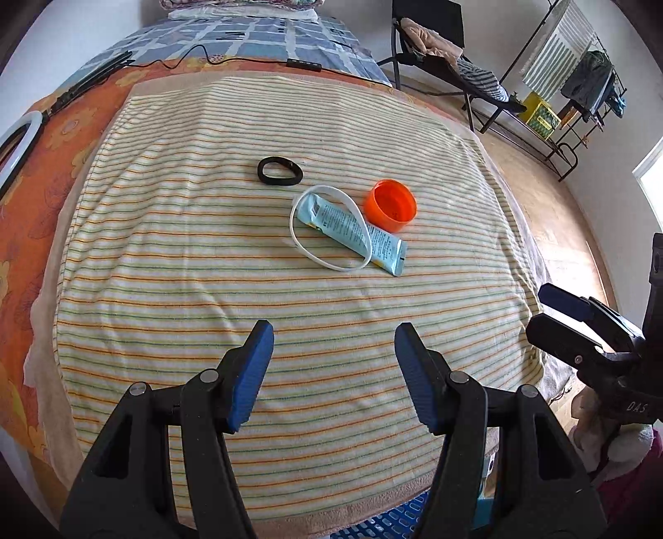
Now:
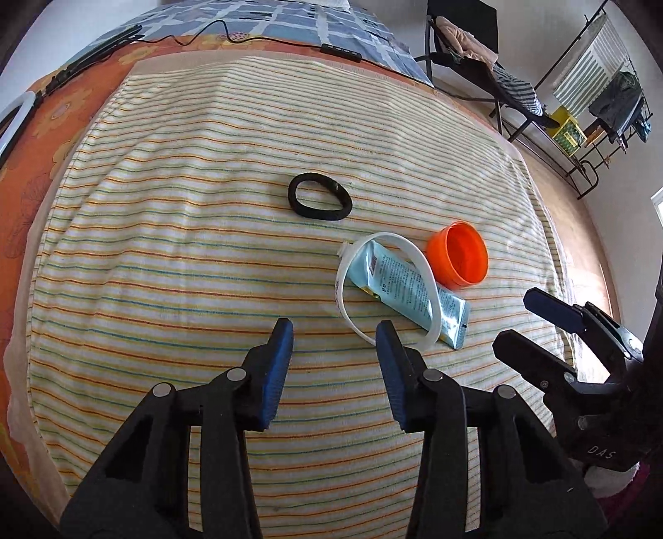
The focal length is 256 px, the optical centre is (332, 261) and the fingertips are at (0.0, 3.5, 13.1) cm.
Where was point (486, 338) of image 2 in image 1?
[427, 271]
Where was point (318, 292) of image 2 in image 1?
[280, 230]
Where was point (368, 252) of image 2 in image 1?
[311, 200]
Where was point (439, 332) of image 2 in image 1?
[372, 256]
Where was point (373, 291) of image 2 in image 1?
[316, 225]
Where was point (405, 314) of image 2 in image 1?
[344, 243]
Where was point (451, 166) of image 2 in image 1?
[392, 146]
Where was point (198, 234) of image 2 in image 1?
[197, 200]
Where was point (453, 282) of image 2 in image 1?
[385, 223]
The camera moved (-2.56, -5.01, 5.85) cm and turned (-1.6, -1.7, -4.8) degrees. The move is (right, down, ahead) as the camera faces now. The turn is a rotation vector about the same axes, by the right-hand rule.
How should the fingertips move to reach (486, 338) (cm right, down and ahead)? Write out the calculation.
Match in image 1: (427, 271)
Lens distortion: too large to triangulate
Depth by eye ≈ 16.7 cm
Right of the camera ≈ 12.1 cm
Down from the camera ≈ 6.0 cm
From the fingertips = (right, down, depth) - fingertips = (12.1, 6.0, 16.7) - (0.0, 3.5, 13.1) = (12.1, 2.5, 3.6) cm
Between the fingers? no
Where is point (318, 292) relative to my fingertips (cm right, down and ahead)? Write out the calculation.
Match in image 1: (280, 230)
Lens distortion: small
With the camera's turn undone = (280, 230) rotated by (1.6, 1.7, 4.8) degrees = (291, 219)
Disparity in y = 219 - 292 = -73 px
Pixels from centre = 219 - 261 = -42 px
Depth = (focal length × move down - pixels from centre × move ahead) / disparity = (256 × (-5.01) - (-42) × 5.85) / (-73) = (-1282.56 - (-245.7)) / (-73) = -1036.86 / (-73) = 14.2 cm
Right of the camera = (x - centre x) × depth / focal length = (318 - 332) × 14.2 / 256 = -0.8 cm
Down from the camera = (y - centre y) × depth / focal length = (292 - 261) × 14.2 / 256 = 1.7 cm
From the fingertips = (right, down, depth) - fingertips = (-0.8, 1.7, 14.2) - (0.0, 3.5, 13.1) = (-0.8, -1.8, 1.1) cm
Between the fingers? maybe
